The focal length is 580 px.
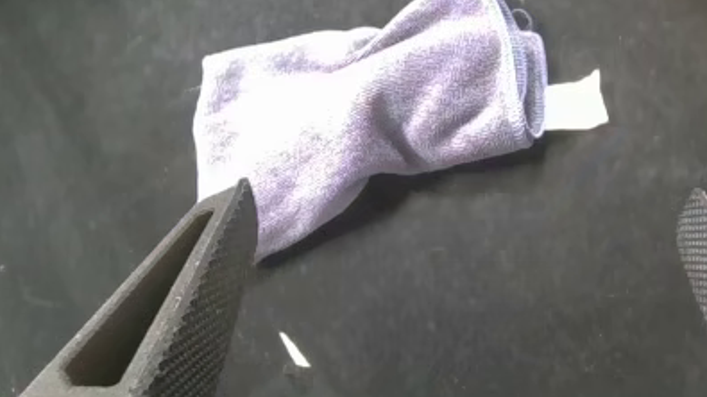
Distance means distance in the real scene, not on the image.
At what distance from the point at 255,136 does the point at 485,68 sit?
0.359 ft

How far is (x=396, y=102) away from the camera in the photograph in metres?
0.255

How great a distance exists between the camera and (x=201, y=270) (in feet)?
0.338

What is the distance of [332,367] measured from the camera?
0.815ft

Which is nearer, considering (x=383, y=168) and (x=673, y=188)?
(x=673, y=188)

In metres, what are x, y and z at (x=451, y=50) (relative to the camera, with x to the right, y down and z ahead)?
(0.044, -0.065, 0.257)

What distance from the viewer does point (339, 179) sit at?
258 mm

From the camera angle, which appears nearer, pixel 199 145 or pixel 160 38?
pixel 199 145

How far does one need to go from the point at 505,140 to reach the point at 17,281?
0.268 meters

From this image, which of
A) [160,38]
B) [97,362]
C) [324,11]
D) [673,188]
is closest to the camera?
[97,362]

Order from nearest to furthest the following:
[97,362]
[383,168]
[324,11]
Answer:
[97,362], [383,168], [324,11]

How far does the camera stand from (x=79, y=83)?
0.384 meters

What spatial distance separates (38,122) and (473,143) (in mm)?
274

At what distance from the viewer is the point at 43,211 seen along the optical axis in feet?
1.137

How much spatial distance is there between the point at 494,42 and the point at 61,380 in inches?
8.74

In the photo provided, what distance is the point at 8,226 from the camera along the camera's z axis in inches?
13.82

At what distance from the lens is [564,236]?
23.6 cm

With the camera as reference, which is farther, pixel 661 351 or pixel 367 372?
pixel 367 372

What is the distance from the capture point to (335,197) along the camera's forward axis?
262mm

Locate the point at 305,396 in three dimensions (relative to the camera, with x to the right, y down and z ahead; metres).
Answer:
(-0.020, 0.084, 0.247)

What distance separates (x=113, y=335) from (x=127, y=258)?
0.233 m

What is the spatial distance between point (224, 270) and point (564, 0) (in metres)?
0.247

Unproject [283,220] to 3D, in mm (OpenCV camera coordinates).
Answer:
(-30, 10, 267)
